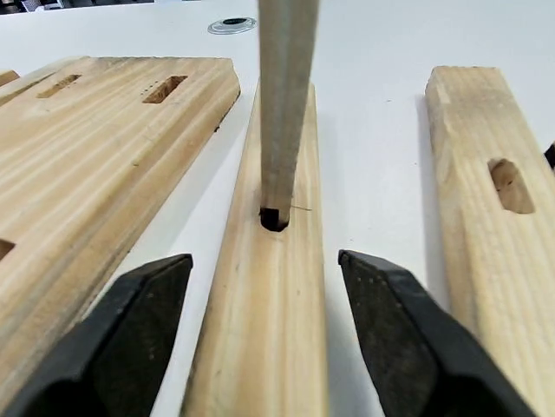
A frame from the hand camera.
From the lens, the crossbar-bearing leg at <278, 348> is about 8.0 cm away.
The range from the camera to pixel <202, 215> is 14.5 cm.
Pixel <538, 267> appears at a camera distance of 8.9 cm.
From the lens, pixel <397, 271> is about 7.3 cm away.
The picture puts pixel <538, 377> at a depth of 7.1 cm.
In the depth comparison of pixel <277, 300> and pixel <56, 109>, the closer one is pixel <277, 300>.
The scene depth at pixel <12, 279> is 8.8 cm.
